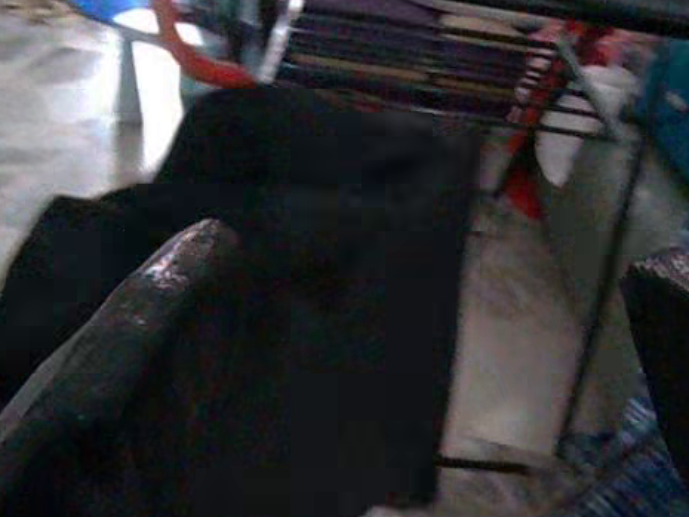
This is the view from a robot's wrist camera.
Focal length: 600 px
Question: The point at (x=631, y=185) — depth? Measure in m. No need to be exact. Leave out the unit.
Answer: 0.71

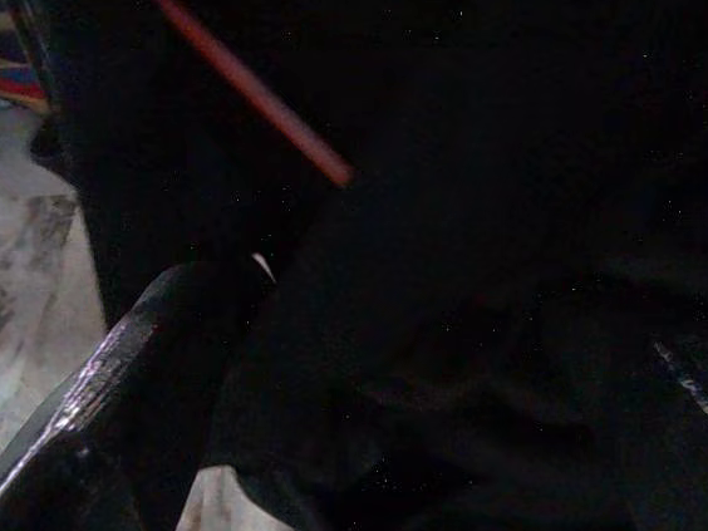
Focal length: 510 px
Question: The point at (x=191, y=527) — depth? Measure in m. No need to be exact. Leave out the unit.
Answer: 0.63

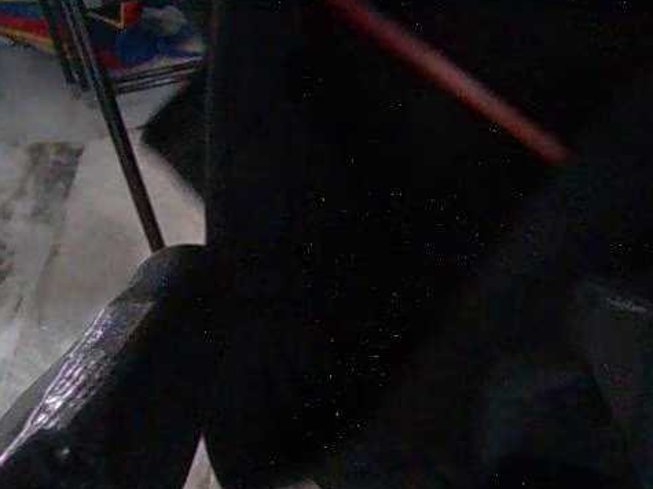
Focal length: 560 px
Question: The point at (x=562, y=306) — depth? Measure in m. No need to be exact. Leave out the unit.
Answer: 0.10

